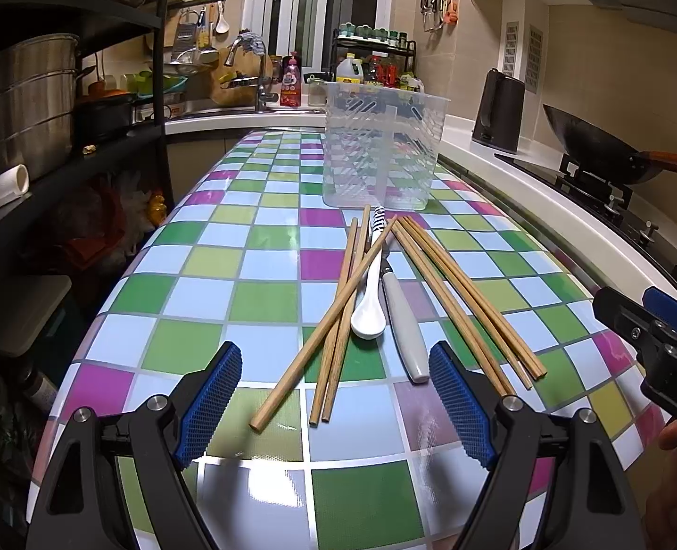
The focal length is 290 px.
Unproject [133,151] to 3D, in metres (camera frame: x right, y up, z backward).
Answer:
(-0.558, 0.333, -0.590)

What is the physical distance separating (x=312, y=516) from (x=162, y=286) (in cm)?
19.5

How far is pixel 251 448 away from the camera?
0.391 ft

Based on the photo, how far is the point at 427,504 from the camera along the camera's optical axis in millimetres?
100

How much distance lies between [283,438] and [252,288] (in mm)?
121

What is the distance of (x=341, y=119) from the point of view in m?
0.298

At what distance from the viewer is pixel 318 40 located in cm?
115.3

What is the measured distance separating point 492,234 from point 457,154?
0.340 m

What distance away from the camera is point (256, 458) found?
11.6 cm

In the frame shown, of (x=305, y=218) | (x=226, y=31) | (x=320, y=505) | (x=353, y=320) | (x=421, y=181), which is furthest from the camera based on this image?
(x=226, y=31)

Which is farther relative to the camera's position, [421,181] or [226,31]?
[226,31]

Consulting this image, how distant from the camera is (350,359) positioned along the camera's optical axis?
0.174 meters

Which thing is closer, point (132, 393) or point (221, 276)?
point (132, 393)

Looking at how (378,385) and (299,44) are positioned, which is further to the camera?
(299,44)

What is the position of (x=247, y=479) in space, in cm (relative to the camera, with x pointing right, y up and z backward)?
(-4.2, -9.5, -10.6)

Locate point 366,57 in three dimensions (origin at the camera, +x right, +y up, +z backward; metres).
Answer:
(0.139, 1.056, -1.120)

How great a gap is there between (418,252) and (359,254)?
63mm

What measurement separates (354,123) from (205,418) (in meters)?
0.321

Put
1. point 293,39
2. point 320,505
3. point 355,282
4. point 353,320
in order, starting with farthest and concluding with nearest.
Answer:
point 293,39
point 355,282
point 353,320
point 320,505

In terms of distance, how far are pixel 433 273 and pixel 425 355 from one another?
0.323 feet

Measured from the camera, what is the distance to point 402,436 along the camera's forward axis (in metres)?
0.132

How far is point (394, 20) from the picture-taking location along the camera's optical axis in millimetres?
1061

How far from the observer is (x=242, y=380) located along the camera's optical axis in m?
0.152
